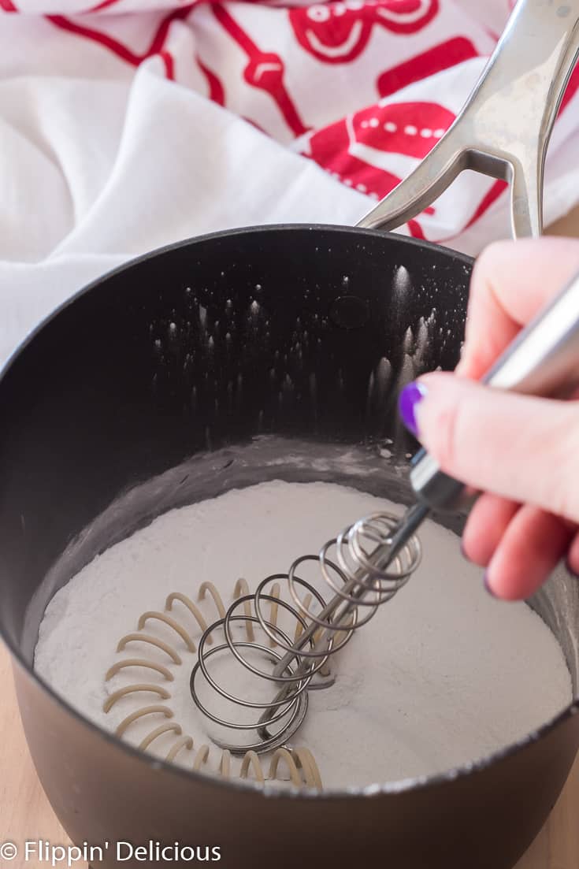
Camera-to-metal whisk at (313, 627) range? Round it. approximately 0.44 metres
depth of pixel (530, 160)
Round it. approximately 0.48 metres
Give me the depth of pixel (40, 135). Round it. approximately 0.60 metres
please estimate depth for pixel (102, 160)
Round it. approximately 0.59 metres
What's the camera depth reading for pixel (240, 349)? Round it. approximately 0.53 metres
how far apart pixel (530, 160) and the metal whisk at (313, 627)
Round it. approximately 0.17 metres
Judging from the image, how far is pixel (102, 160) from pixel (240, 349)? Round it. approximately 0.12 metres
